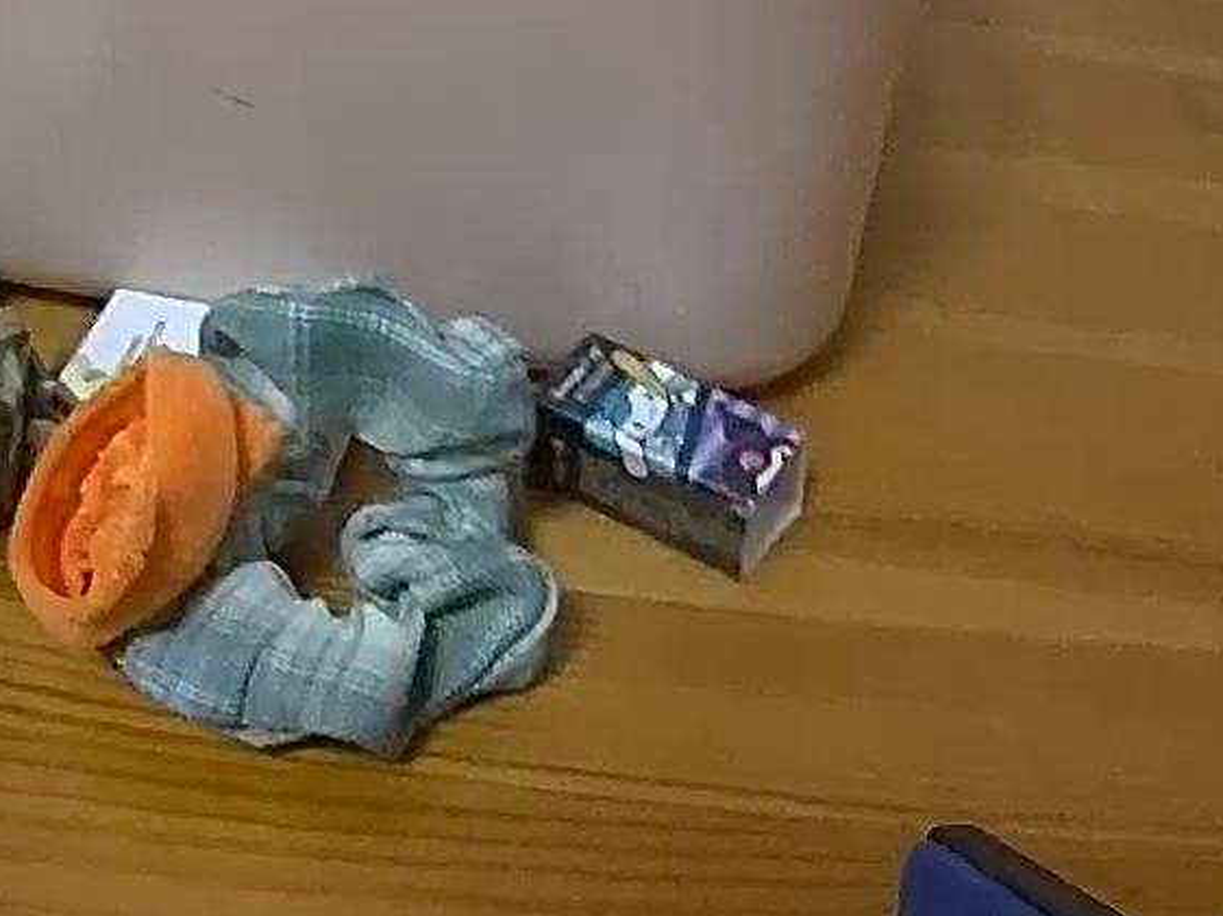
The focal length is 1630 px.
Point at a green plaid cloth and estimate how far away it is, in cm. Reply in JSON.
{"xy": [392, 549], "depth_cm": 27.6}
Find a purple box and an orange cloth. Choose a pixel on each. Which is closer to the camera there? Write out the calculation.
Purple box: pixel (675, 451), depth ≈ 29.5 cm
Orange cloth: pixel (136, 521), depth ≈ 25.6 cm
Comparison: 25.6 < 29.5
Closer to the camera: orange cloth
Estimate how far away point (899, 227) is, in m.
0.380
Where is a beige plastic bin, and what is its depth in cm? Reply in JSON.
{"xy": [327, 27], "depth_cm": 27.9}
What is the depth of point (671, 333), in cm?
31.5
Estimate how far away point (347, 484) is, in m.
0.315
